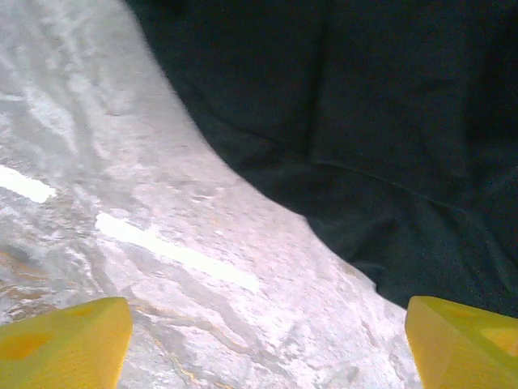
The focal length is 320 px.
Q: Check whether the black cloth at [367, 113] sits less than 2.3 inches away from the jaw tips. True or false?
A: false
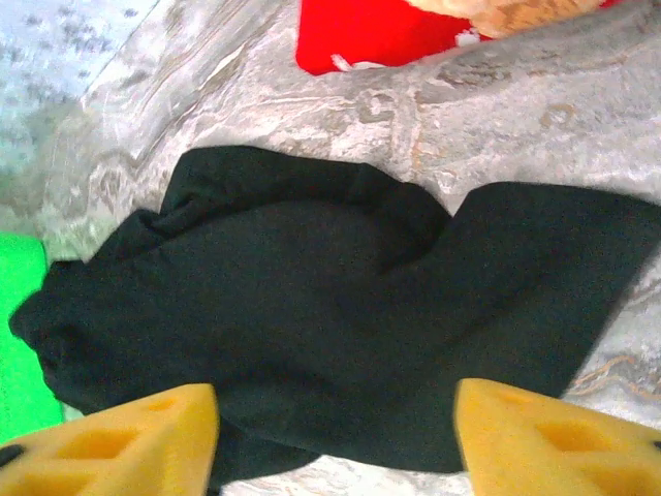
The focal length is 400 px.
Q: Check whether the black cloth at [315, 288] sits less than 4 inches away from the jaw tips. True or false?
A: false
